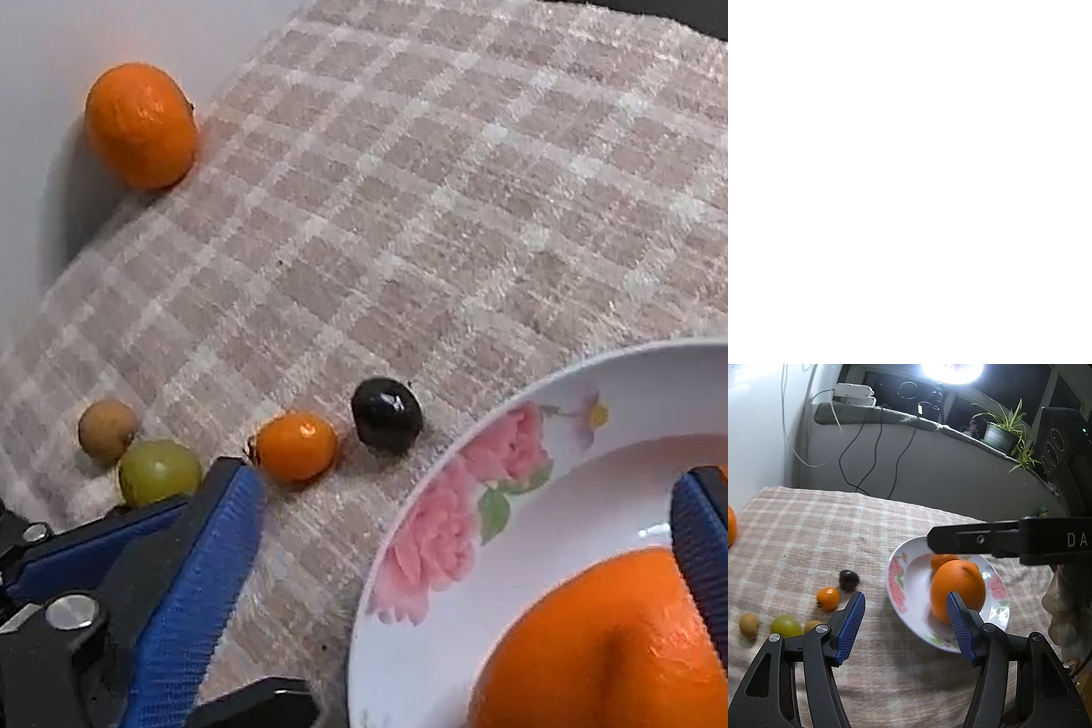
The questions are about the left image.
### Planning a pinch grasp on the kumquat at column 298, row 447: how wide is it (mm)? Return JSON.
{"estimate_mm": 30}

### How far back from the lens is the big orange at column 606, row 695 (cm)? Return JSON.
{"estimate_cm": 11.9}

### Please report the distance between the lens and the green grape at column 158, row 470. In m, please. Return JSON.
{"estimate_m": 0.240}

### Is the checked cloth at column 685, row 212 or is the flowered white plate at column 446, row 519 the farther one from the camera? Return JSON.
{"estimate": "checked cloth"}

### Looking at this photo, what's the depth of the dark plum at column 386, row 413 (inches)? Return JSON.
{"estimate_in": 9.2}

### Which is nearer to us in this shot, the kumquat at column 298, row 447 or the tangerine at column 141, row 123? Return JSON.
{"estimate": "kumquat"}

